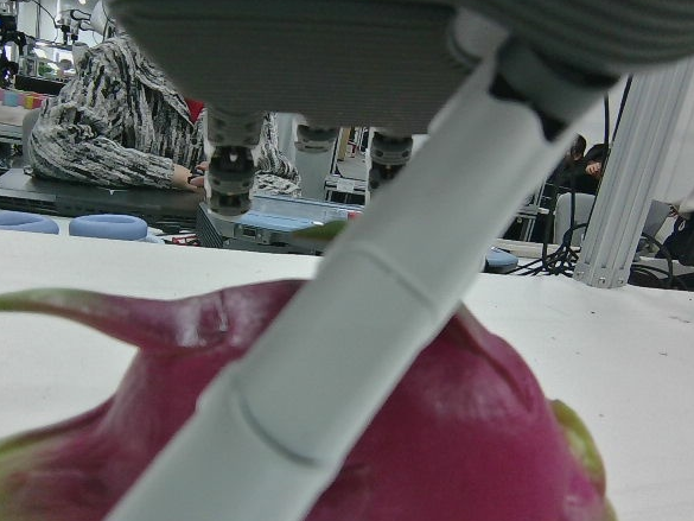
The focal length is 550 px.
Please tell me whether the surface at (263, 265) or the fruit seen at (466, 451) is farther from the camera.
surface at (263, 265)
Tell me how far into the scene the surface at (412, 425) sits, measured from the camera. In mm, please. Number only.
93
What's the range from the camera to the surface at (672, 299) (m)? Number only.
0.703
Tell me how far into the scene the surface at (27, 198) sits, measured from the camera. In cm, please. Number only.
83.7
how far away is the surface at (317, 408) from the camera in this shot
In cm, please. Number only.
6.4
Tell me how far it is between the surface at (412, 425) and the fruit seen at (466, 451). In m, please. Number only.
0.010
